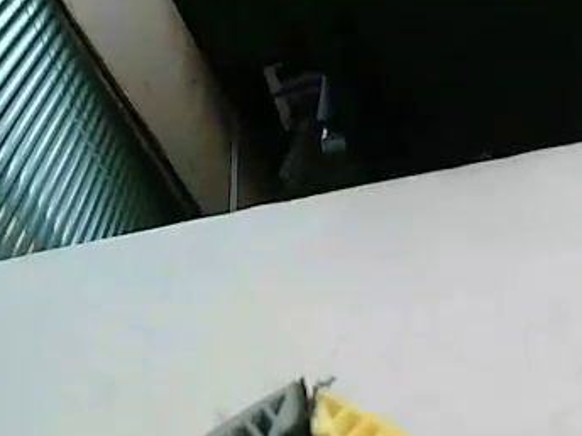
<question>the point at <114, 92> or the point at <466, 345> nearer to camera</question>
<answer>point at <466, 345></answer>
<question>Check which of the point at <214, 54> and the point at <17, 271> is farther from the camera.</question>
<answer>point at <214, 54></answer>
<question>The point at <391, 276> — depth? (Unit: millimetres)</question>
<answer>489</answer>
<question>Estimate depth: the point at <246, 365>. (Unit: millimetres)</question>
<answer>466</answer>
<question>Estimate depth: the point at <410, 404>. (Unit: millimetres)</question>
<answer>408</answer>
